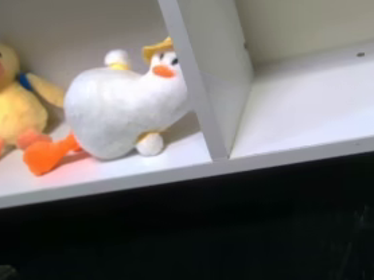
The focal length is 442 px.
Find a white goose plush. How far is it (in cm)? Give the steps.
Pixel: (121, 105)
Edge pixels: (92, 69), (113, 158)
Size in the image = sqrt((113 - 92)^2 + (158 - 69)^2) = 91 px
Actual size: about 7.5 cm
Distance from the camera = focal length * actual size / size in the image = 442 * 7.5 / 91 = 36.4 cm
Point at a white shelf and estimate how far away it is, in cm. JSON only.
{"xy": [210, 47], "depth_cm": 33.0}
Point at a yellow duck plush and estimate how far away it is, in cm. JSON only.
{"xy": [0, 100], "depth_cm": 44.9}
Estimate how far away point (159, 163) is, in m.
0.346
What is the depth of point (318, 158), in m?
0.307
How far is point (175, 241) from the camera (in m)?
0.398
